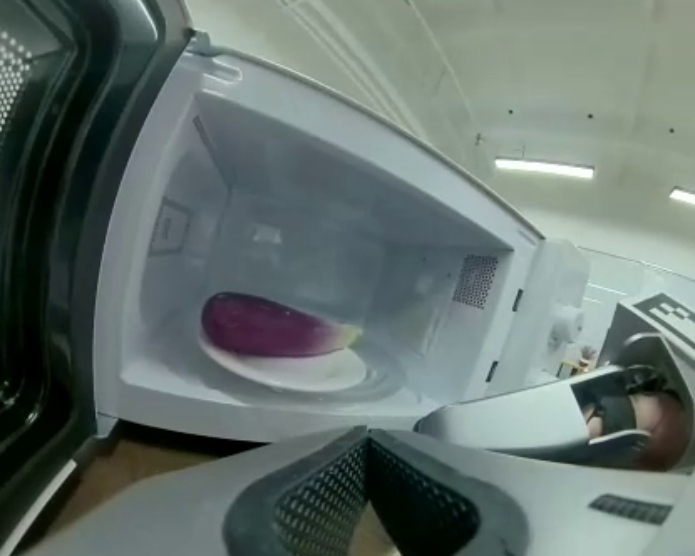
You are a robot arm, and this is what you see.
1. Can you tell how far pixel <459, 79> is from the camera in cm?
about 253.1 cm
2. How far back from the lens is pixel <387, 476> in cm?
about 7.6 cm
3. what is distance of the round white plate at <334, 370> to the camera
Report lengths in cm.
about 20.8 cm
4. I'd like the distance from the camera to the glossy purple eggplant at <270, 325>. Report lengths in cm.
about 18.7 cm
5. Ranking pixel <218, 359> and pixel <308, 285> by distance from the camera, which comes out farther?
pixel <308, 285>
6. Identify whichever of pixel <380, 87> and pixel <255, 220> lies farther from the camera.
pixel <380, 87>
